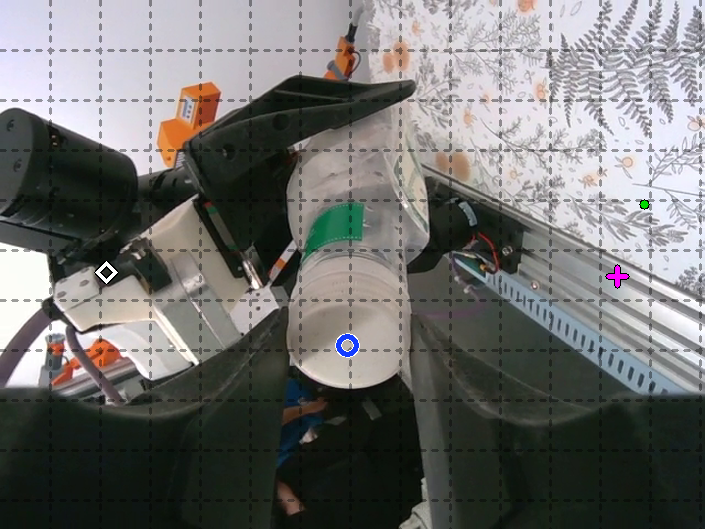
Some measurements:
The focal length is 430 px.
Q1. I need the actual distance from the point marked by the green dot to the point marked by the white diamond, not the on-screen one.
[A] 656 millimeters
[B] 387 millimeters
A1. B

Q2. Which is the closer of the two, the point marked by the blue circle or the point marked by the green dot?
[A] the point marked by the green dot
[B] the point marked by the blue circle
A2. B

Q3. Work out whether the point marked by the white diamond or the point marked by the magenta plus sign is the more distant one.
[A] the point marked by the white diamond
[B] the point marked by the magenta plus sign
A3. B

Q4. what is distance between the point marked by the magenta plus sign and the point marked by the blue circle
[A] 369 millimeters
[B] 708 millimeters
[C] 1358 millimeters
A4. A

